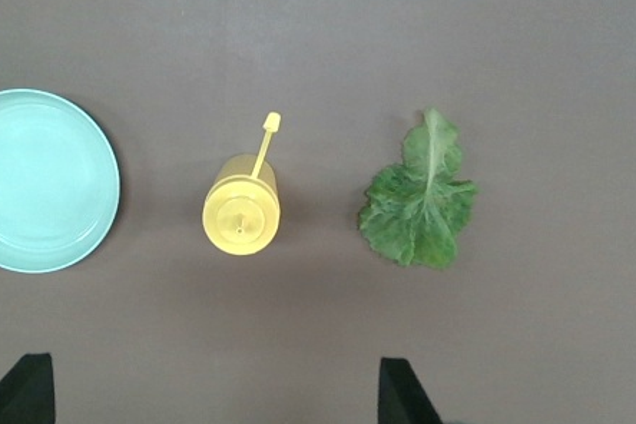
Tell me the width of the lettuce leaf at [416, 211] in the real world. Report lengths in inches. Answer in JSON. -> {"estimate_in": 4.1}
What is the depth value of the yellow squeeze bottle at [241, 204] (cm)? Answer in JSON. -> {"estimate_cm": 43.4}
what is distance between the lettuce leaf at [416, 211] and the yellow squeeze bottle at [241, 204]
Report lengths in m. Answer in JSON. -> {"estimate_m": 0.235}
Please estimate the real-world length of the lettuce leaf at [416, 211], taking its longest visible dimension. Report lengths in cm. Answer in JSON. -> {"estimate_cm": 15.3}
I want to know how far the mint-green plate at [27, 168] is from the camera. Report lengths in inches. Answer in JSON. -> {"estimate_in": 23.7}
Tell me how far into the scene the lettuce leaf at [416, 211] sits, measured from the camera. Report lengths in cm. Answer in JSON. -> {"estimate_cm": 58.5}
